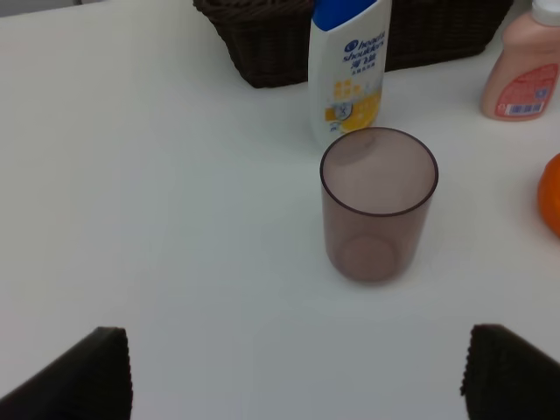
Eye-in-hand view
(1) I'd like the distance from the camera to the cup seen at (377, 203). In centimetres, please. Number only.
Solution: 36.8
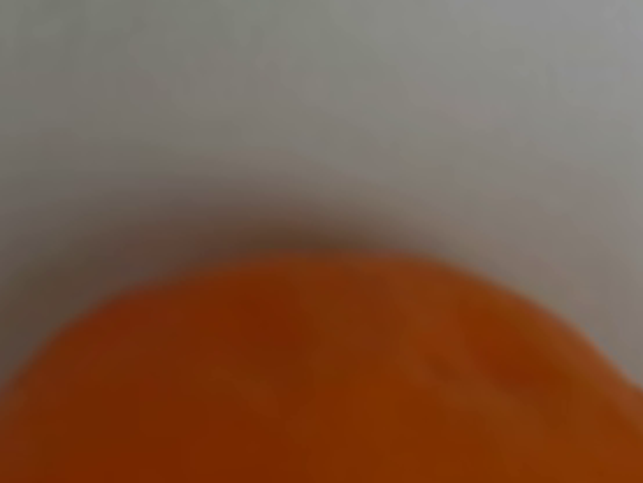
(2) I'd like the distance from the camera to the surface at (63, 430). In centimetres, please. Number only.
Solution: 8.5
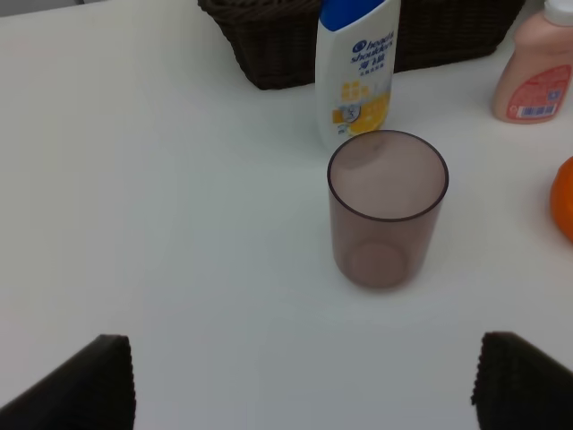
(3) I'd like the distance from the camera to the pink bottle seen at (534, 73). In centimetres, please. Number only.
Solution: 43.3
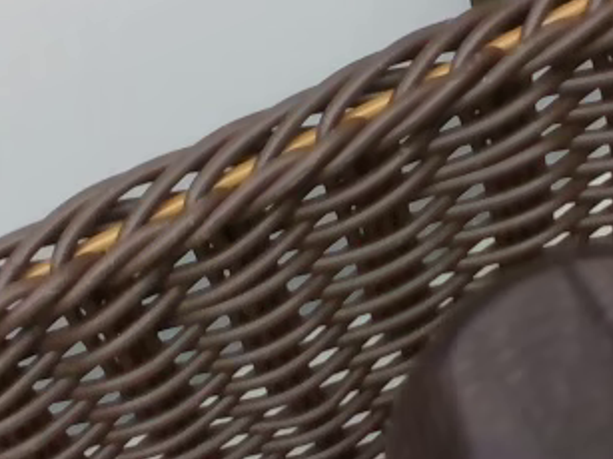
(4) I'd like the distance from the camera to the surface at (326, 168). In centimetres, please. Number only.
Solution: 18.5
